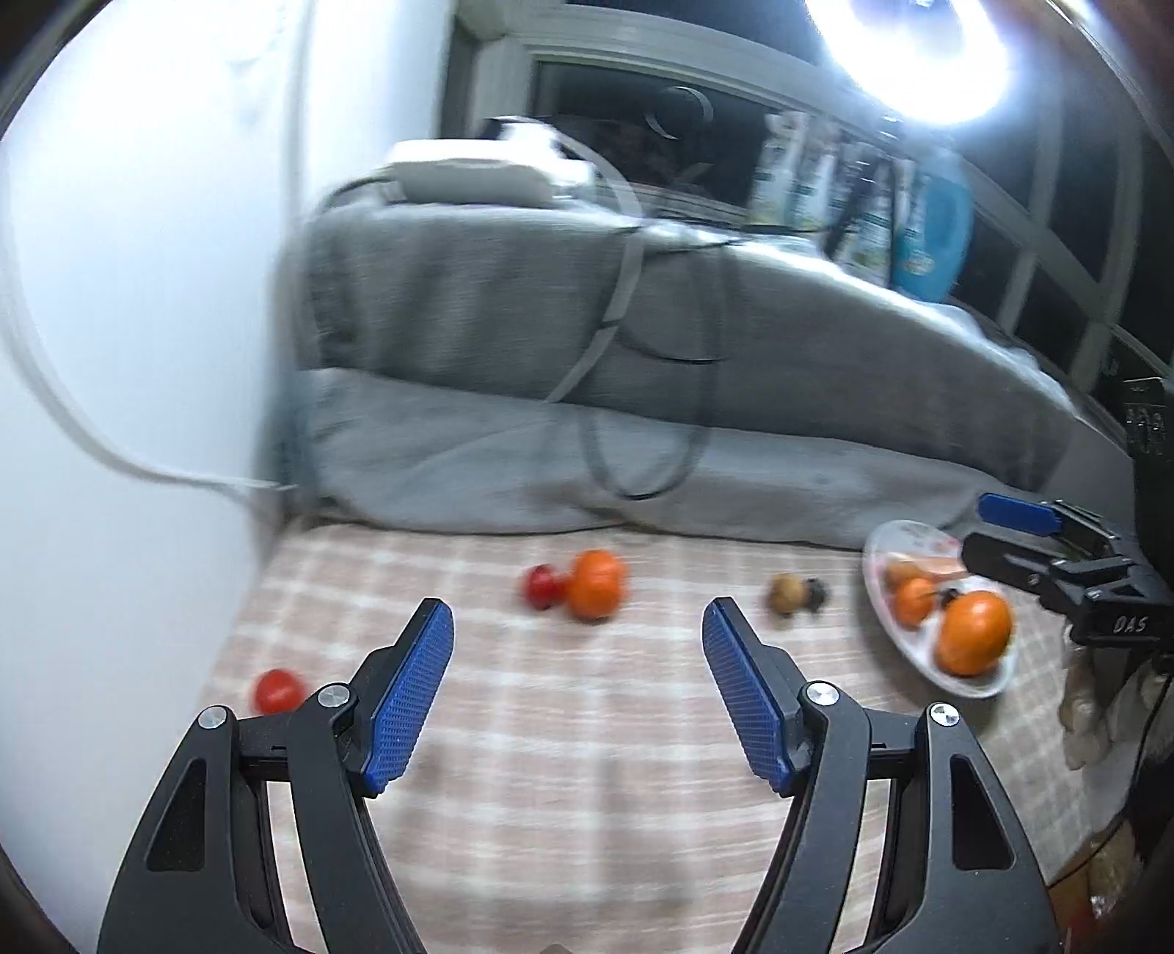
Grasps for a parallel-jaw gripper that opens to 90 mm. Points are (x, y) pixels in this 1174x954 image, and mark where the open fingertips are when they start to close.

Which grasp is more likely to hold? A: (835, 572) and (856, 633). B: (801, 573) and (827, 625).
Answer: B

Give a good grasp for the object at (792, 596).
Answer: [[748, 585], [838, 602]]

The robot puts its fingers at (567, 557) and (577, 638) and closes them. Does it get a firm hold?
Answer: Yes

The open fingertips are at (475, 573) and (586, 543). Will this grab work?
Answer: No

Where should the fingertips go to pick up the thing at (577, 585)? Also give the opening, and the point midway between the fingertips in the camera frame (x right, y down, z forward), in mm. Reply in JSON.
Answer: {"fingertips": [[571, 551], [582, 645]], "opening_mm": 71, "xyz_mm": [-1, 65, 270]}

